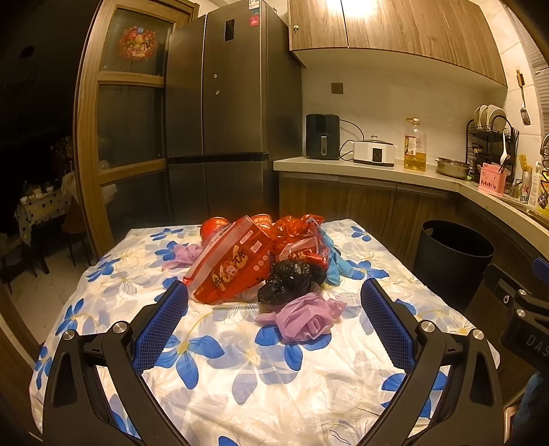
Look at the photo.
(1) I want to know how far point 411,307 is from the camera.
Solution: 281 millimeters
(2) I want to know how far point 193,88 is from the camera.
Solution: 953 millimeters
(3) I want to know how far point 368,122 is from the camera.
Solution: 1261 millimeters
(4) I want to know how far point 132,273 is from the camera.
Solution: 357 millimeters
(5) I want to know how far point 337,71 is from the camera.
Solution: 1207 millimeters
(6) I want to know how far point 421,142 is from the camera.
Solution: 1001 millimeters
